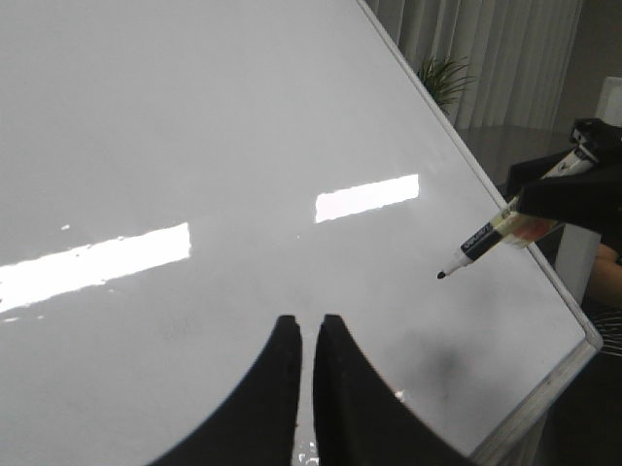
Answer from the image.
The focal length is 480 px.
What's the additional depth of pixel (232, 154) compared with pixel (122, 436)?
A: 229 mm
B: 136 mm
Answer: B: 136 mm
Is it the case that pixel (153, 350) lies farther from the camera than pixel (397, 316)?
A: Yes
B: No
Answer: B: No
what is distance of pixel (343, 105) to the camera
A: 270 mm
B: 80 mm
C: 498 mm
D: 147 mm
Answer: C: 498 mm
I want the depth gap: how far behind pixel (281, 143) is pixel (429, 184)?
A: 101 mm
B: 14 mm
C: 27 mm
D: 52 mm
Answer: A: 101 mm
